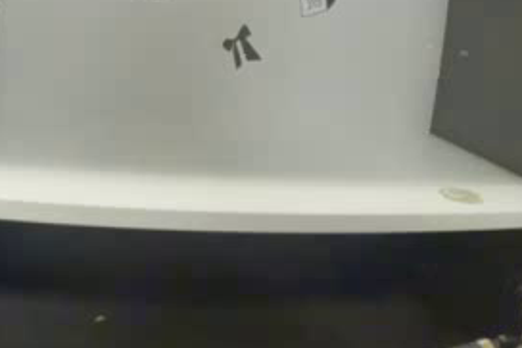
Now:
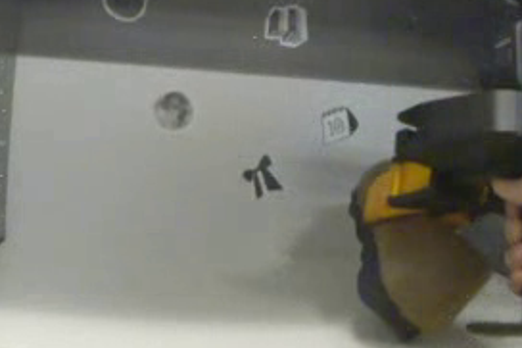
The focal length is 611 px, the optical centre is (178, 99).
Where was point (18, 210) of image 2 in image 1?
[3, 76]
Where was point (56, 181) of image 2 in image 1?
[41, 53]
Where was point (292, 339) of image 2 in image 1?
[269, 195]
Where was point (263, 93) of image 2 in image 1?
out of view
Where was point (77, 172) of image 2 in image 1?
[62, 44]
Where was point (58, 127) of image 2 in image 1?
out of view
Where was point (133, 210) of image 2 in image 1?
[115, 81]
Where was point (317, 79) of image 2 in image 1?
out of view
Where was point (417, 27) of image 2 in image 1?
out of view
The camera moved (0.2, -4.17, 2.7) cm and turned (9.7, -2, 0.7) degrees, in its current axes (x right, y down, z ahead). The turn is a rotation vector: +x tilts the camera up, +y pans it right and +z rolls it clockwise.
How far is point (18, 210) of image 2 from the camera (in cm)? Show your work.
In image 1: (3, 76)
Lens distortion: too large to triangulate
Depth by eye ≈ 63.0 cm
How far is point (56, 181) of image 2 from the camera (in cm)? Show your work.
In image 1: (41, 53)
Lens distortion: too large to triangulate
Depth by eye ≈ 63.0 cm
